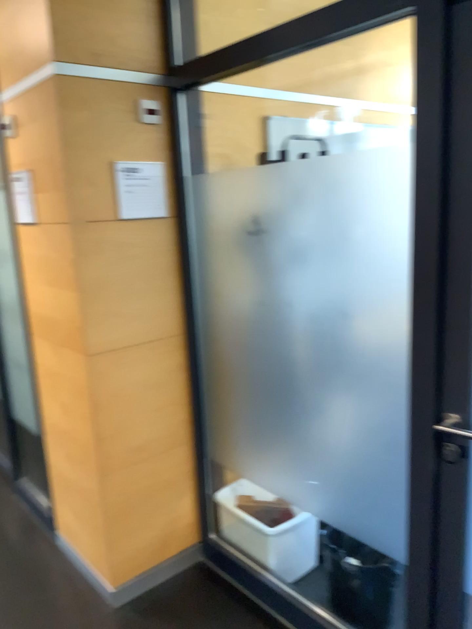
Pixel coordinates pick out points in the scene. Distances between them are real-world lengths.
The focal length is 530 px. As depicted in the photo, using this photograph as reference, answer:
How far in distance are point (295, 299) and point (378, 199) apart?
18.7 inches

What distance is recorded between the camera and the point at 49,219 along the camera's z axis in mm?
2195

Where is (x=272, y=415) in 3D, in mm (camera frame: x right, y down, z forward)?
(145, 411, 2010)

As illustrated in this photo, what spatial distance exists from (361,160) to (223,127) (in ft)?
2.98

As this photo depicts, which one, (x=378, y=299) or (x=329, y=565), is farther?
(x=329, y=565)

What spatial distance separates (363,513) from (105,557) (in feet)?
3.81

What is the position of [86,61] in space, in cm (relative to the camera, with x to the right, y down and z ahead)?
(-52, -86, 185)

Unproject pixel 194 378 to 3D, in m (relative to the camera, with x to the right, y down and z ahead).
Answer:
(-0.18, 0.31, 2.31)

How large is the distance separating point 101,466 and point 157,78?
1.53m

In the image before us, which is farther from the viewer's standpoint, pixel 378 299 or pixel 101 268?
pixel 101 268

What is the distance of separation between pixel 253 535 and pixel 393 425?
3.46 ft

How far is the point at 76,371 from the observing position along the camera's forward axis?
2203mm

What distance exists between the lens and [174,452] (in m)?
2.30

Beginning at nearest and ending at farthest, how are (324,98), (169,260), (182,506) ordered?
(169,260)
(182,506)
(324,98)

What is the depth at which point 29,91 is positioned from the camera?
2.07 meters

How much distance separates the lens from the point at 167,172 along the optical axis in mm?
2109

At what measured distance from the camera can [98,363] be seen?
2.04 m

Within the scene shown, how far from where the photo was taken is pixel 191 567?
7.99ft

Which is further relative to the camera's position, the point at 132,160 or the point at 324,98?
the point at 324,98

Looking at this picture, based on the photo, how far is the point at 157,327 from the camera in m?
2.16

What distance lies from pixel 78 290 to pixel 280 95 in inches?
51.7

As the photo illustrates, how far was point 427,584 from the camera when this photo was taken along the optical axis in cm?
153

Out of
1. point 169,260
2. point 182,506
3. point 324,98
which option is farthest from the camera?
point 324,98
